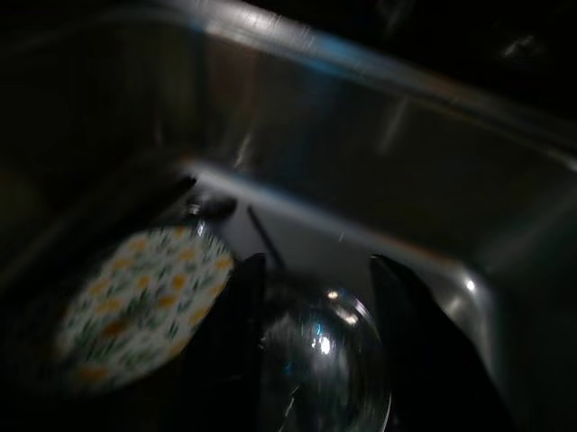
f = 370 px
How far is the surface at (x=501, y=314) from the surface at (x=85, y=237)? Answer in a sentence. From the surface at (x=501, y=314) to the surface at (x=85, y=237) it is 43.1 cm.
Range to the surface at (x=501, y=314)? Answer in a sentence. The picture puts the surface at (x=501, y=314) at a depth of 36.8 cm.
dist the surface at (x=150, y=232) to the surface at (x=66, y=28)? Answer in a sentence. In the real scene, the surface at (x=150, y=232) and the surface at (x=66, y=28) are separated by 19.9 cm, point to point.
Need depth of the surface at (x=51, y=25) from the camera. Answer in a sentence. As far as I can tell, the surface at (x=51, y=25) is 29.0 cm from the camera.
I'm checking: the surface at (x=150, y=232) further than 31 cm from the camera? Yes
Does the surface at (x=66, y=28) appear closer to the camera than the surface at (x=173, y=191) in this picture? Yes
